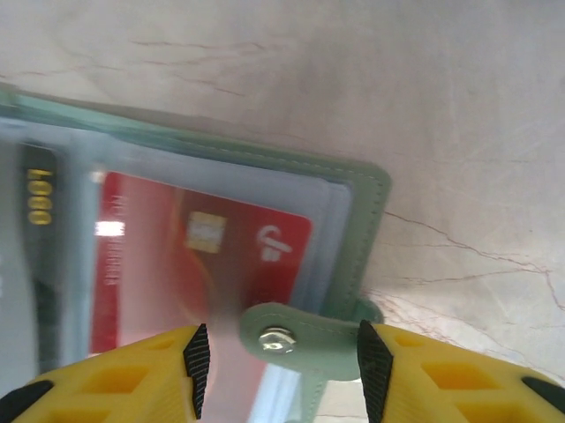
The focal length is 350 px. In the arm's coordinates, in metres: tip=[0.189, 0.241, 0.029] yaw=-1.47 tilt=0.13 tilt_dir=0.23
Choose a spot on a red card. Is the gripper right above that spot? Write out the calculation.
Red card: pixel (187, 257)
Going straight down, the gripper lands at: (283, 338)
Offset right in the picture ≈ -0.026 m
Offset up in the picture ≈ 0.021 m
Picture right, in the arm's axes = (cos(yaw), sin(yaw)) = (cos(-1.47), sin(-1.47)) = (0.101, -0.995)
Picture up, in the arm's axes = (-sin(yaw), cos(yaw)) = (0.995, 0.101)
Move = offset right · picture right + offset up · picture up = -0.026 · (0.101, -0.995) + 0.021 · (0.995, 0.101) = (0.018, 0.028) m
Goal = tip + move = (0.189, 0.241) + (0.018, 0.028) = (0.207, 0.269) m
Distance to move = √(0.018² + 0.028²) = 0.033 m
Lined up (within 0.02 m)? 0.033 ≥ 0.02, so no
